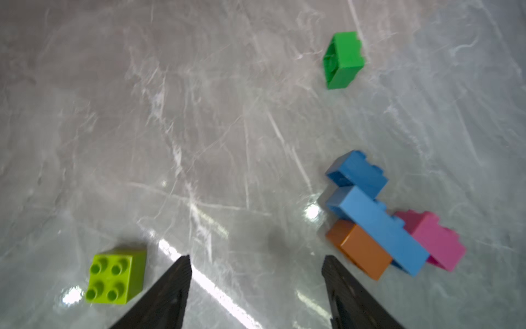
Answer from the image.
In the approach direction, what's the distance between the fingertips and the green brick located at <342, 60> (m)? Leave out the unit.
0.110
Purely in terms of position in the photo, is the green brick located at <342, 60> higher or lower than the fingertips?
higher
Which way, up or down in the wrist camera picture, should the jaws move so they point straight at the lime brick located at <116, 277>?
down
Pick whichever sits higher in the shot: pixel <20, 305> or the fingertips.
the fingertips
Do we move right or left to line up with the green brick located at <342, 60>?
right
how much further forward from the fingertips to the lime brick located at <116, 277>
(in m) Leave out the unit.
0.025
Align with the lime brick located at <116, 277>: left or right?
left
